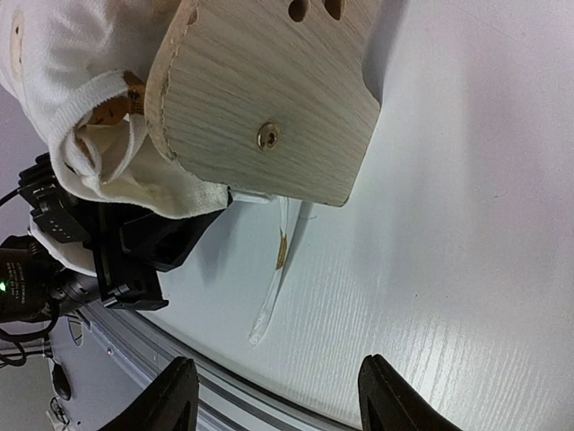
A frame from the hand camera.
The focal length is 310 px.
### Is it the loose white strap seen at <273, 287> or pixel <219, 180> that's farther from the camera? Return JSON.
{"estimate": "loose white strap seen at <273, 287>"}

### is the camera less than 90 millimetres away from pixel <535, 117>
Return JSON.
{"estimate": false}

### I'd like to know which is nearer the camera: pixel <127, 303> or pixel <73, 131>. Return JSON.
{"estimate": "pixel <73, 131>"}

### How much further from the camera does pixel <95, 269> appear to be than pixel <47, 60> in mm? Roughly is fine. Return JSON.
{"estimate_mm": 100}

